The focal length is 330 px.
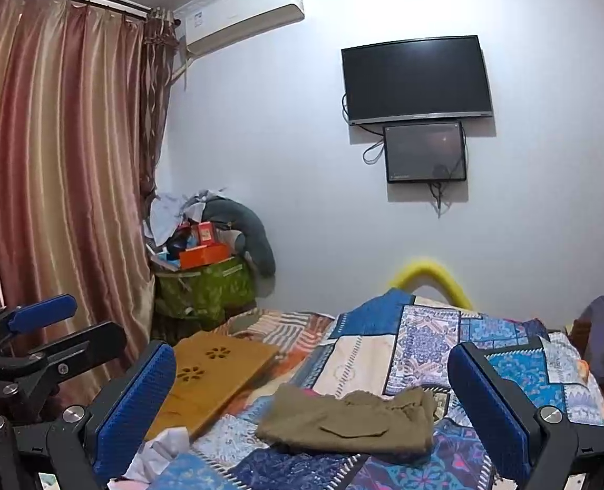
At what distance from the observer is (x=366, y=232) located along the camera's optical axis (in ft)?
5.710

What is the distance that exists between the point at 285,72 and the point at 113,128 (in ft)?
3.637

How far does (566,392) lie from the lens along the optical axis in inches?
17.73

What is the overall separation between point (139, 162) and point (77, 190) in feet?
1.885

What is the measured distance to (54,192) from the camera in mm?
1322

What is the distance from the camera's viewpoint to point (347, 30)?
5.090 ft

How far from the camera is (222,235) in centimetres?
185.0

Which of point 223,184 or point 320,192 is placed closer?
point 320,192

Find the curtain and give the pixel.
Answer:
(29, 169)

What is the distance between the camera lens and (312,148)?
178.3 cm

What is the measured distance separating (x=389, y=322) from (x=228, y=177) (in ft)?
4.966

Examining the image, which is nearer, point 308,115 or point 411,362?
point 411,362

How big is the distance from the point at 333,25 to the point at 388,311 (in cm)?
161.4

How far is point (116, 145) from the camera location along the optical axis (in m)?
1.700

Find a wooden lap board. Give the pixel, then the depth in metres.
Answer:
[209,380], 0.822 metres

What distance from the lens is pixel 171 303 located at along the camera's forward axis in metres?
1.788

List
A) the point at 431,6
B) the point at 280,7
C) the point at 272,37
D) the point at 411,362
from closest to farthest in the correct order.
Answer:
the point at 411,362
the point at 431,6
the point at 280,7
the point at 272,37

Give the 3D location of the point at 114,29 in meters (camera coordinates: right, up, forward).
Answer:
(-1.296, 1.492, 1.593)

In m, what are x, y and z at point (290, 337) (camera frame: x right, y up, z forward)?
(-0.043, -0.339, 1.172)
